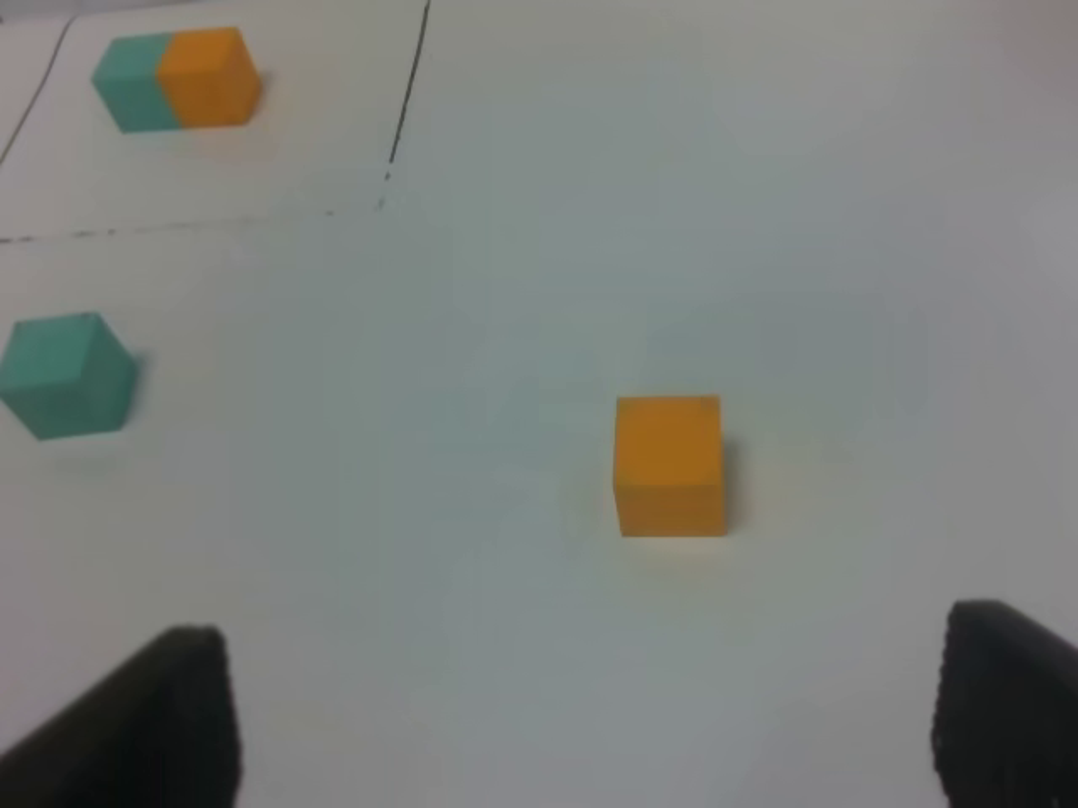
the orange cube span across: 4.0 cm
